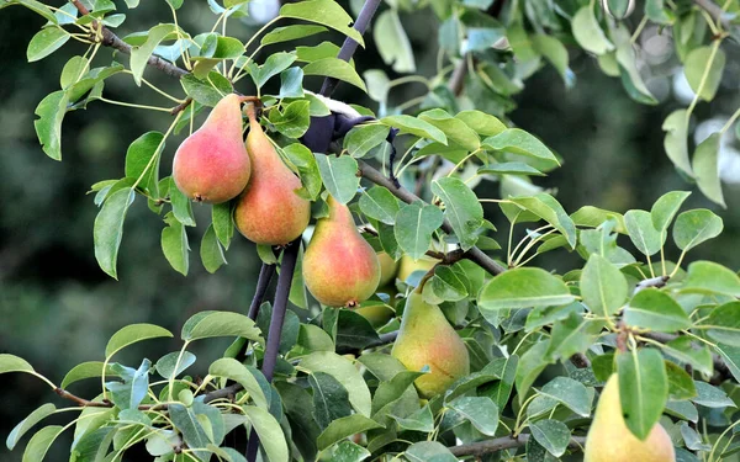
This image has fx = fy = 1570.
the surface at (216, 84) → the ripe pear near (269, 195) length: 0.3 feet
camera depth of the green leaf near (524, 290): 3.7 feet
the ripe pear near (269, 195) observed depth: 4.3 feet
the surface at (279, 115) depth estimate: 4.3 feet
the surface at (216, 84) range from camera: 4.3 feet
the surface at (560, 306) z-depth: 3.8 feet
